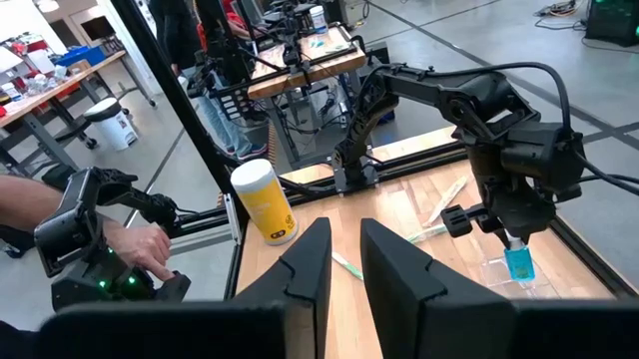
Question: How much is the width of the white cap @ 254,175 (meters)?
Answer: 0.102 meters

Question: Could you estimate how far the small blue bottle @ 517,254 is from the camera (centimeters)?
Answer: 51.5 centimeters

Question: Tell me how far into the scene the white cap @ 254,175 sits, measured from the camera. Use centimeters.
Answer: 77.8 centimeters

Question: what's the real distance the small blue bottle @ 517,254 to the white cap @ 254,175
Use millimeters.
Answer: 557 millimeters

